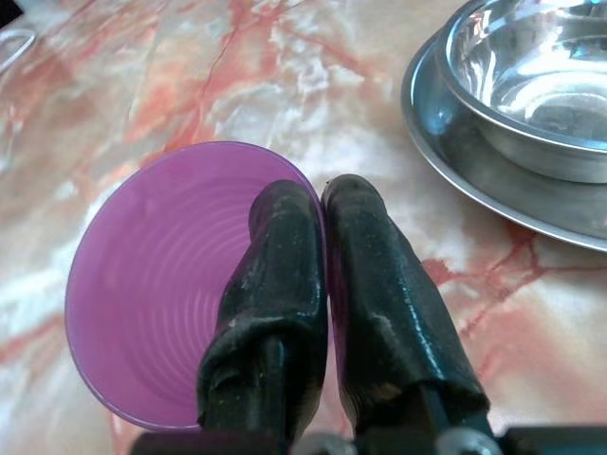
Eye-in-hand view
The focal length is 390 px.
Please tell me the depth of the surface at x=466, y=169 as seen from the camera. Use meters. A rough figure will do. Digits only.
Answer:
0.19
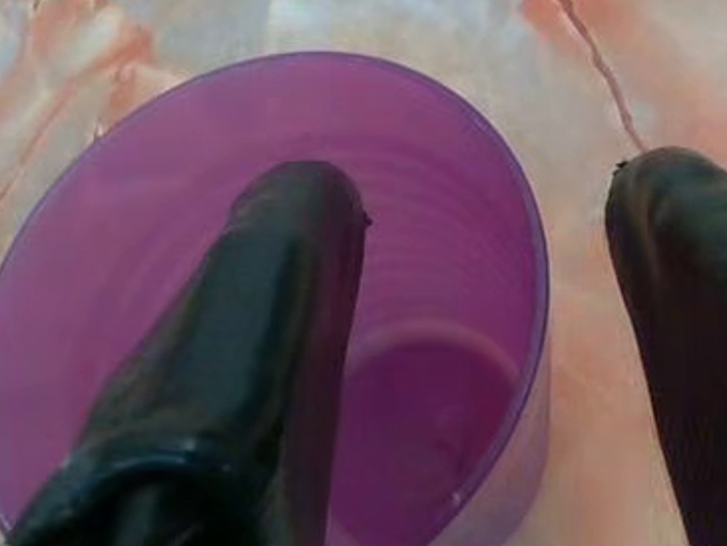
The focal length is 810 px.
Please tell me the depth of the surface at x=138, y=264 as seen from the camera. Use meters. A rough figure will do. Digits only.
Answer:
0.13
